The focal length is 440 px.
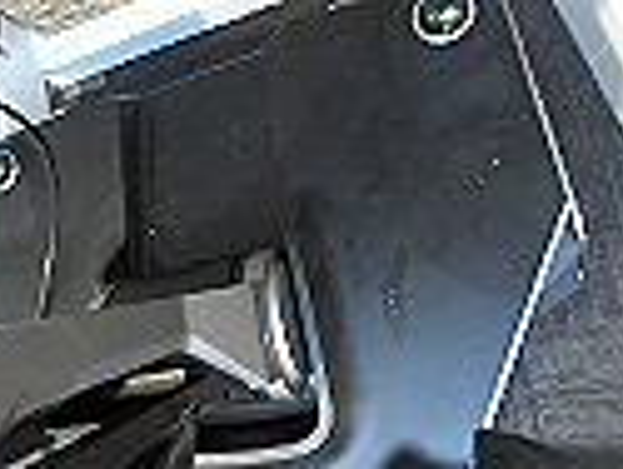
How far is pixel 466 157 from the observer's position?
40.3 centimetres

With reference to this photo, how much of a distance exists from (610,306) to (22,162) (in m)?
0.78

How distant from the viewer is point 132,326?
0.670 feet

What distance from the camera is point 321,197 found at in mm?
427

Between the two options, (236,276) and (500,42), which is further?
(500,42)

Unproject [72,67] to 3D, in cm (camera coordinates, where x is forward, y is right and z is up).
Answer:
(76.9, -44.6, 31.3)

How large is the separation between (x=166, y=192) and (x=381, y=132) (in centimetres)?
25.5

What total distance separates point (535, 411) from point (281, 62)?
556mm

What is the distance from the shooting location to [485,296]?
0.38 meters

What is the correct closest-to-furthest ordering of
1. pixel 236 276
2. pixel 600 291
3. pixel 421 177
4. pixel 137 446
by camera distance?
pixel 137 446 < pixel 236 276 < pixel 421 177 < pixel 600 291

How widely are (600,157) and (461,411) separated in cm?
42.8

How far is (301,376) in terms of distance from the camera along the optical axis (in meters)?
0.35

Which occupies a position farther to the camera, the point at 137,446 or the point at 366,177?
the point at 366,177

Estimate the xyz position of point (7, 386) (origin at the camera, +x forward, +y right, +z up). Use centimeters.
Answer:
(13.6, -10.3, -5.2)

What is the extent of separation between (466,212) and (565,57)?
1.250ft

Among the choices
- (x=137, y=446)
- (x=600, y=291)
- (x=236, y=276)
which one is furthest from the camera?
(x=600, y=291)

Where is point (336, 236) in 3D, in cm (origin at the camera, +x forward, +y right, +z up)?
(41.6, 2.3, -0.2)

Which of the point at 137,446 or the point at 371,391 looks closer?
the point at 137,446

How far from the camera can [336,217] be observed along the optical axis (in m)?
0.42

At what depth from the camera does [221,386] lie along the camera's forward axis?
283 mm

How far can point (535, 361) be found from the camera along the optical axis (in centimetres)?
61.3

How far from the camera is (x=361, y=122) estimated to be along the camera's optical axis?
1.414ft

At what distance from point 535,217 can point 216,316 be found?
278 mm
